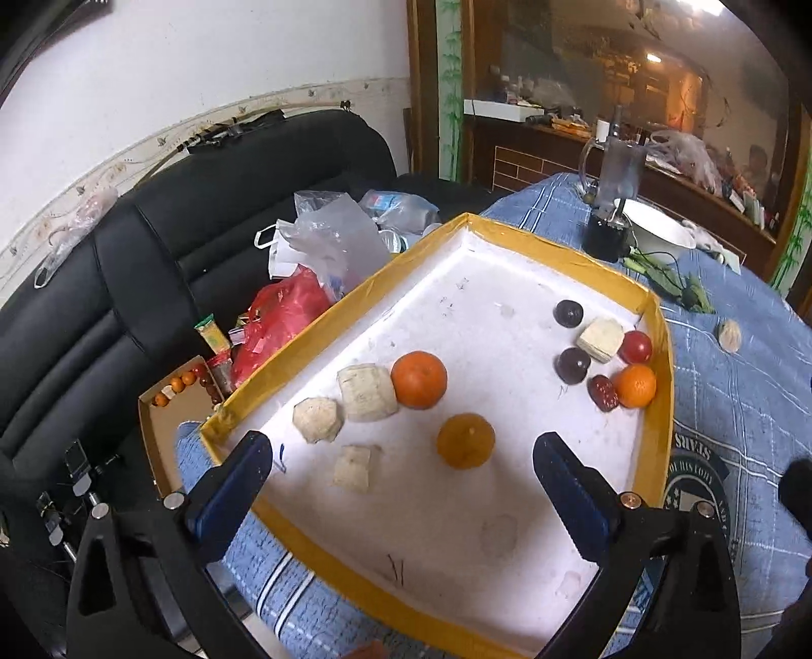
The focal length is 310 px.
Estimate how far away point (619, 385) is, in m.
0.189
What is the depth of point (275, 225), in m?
0.768
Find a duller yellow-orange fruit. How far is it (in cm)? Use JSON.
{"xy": [466, 440], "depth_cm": 15.6}
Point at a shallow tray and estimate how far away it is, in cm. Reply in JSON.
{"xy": [583, 258], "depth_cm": 26.5}
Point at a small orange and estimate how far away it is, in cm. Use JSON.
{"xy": [634, 386], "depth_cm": 18.0}
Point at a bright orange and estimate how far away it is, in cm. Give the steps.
Position in the image: (419, 379)
Edge pixels: (412, 351), (428, 408)
Apparent size = sqrt((428 - 412)**2 + (408 - 351)**2) = 59 px
Physical size ~ 3.6 cm
Depth = focal length * physical size / apparent size = 310 * 3.6 / 59 = 18.9 cm
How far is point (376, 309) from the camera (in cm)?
23.8
